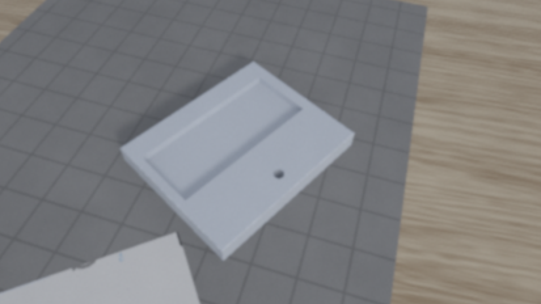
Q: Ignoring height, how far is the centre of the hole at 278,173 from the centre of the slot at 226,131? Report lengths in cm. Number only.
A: 4
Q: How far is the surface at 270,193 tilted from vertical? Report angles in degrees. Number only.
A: 90
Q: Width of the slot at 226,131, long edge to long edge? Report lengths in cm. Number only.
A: 4
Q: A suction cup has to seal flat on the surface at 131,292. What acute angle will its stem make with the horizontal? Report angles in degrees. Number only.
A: 90
